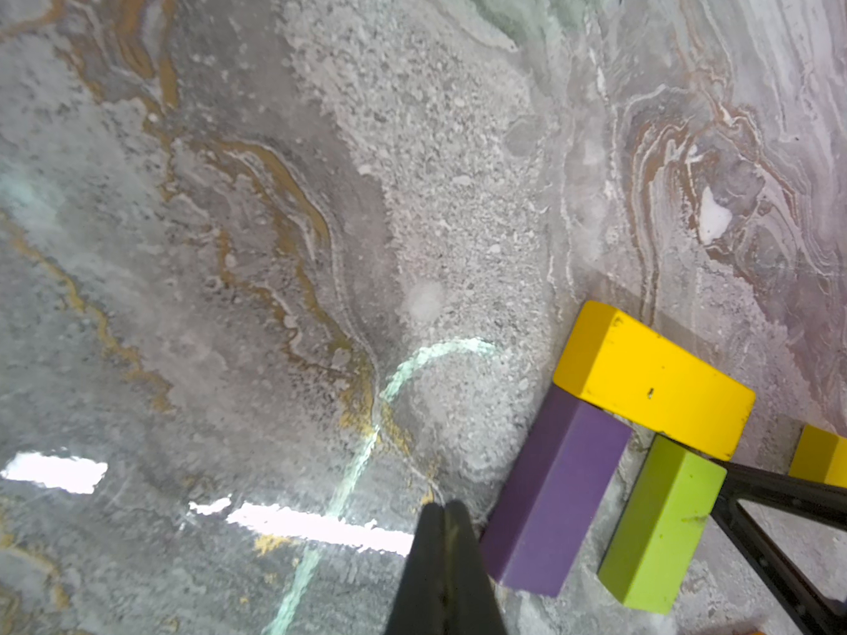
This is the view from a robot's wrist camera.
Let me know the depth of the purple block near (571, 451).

Approx. 13.6 cm.

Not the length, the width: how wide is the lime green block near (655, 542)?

Approx. 3.3 cm.

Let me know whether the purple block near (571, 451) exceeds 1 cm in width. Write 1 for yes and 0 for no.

1

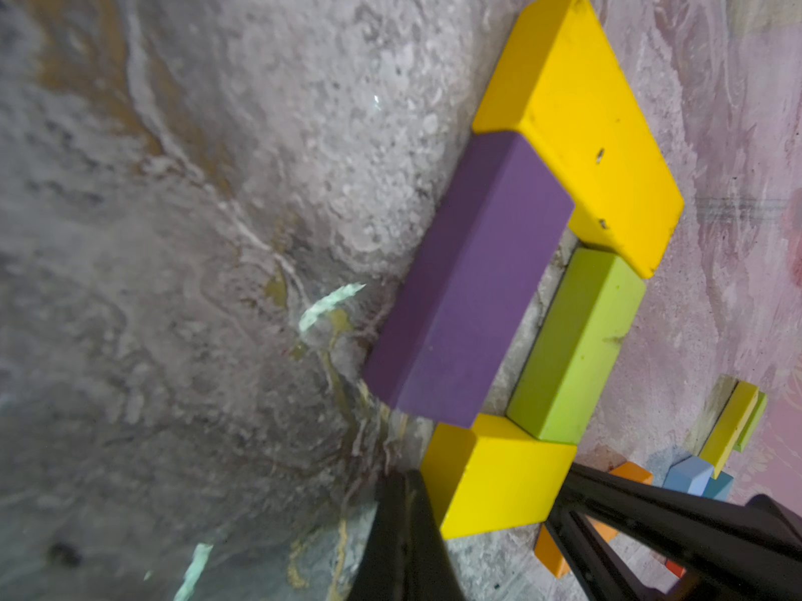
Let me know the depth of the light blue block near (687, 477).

Approx. 26.4 cm.

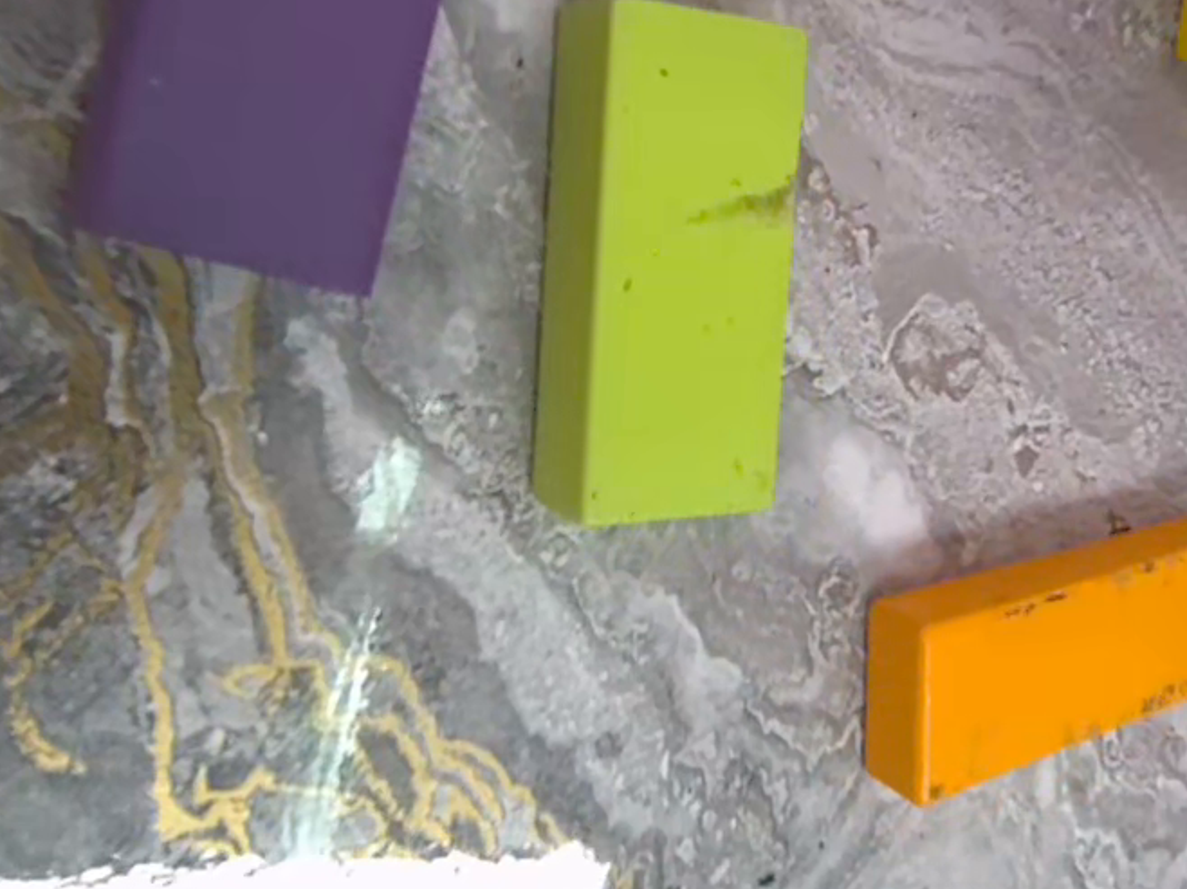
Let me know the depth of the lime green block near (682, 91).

Approx. 14.8 cm.

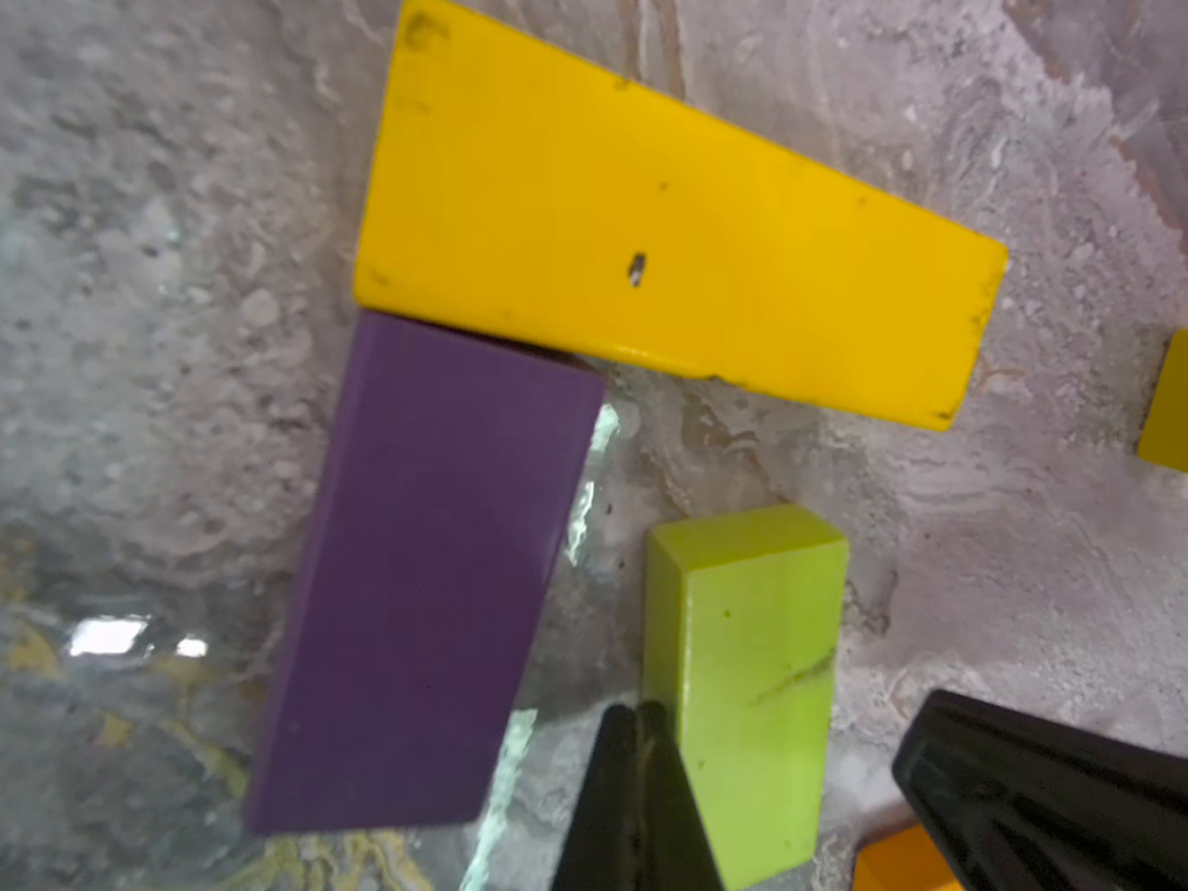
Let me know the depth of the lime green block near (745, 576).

Approx. 8.9 cm.

